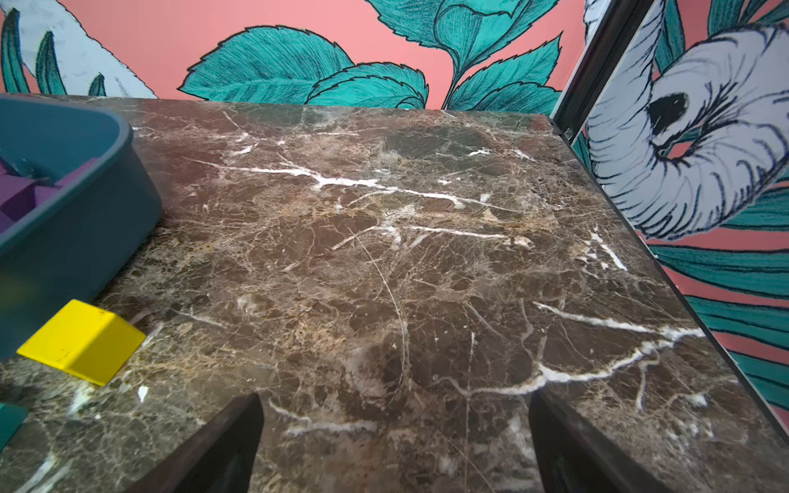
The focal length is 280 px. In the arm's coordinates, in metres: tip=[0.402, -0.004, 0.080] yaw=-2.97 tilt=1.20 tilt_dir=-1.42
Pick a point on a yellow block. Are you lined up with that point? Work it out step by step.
Yellow block: pixel (86, 341)
Where the gripper would land if lowered straight down: (383, 449)
Error right in the picture ≈ -0.153 m
Error up in the picture ≈ 0.035 m
Picture right, in the arm's axes = (cos(yaw), sin(yaw)) = (cos(-2.97), sin(-2.97)) = (-0.985, -0.171)
Picture up, in the arm's axes = (-sin(yaw), cos(yaw)) = (0.171, -0.985)
Move = error right × picture right + error up × picture up = -0.153 × (-0.985, -0.171) + 0.035 × (0.171, -0.985) = (0.157, -0.008) m
Goal = tip + move = (0.402, -0.004) + (0.157, -0.008) = (0.559, -0.012) m
Distance to move = √(0.157² + (-0.008)²) = 0.157 m
Lined up (within 0.02 m)? 0.157 ≥ 0.02, so no
